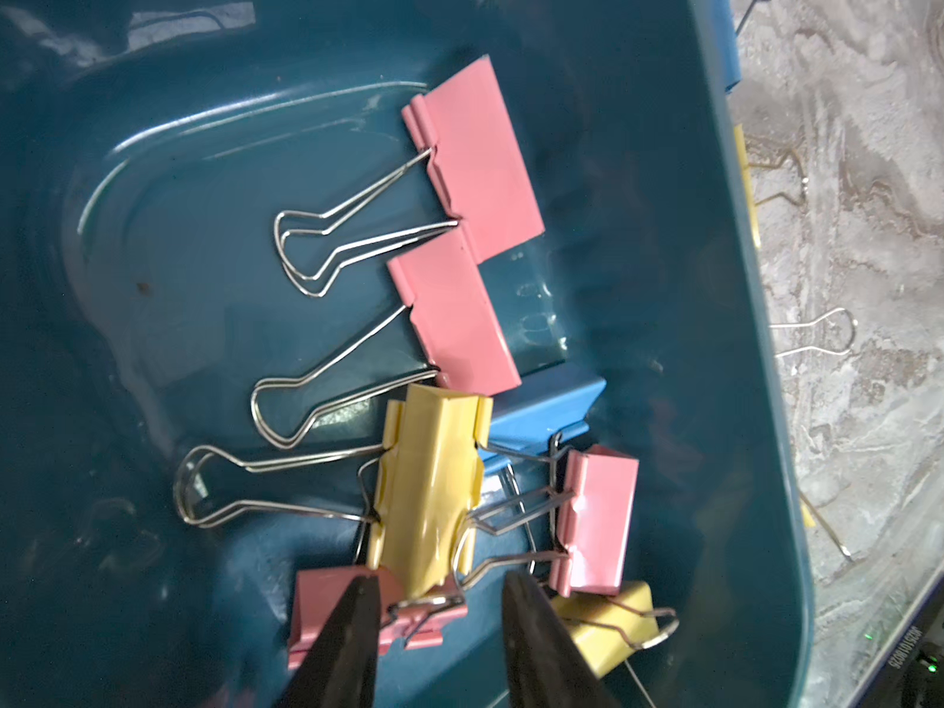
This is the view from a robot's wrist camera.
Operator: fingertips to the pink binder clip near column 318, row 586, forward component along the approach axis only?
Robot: roughly 1.4 centimeters
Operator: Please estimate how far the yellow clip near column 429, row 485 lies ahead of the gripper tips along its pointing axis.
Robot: roughly 2.0 centimeters
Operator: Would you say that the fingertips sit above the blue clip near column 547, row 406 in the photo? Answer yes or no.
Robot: no
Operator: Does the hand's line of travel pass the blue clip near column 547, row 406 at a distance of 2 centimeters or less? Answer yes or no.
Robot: no
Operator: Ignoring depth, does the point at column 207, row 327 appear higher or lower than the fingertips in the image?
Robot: higher
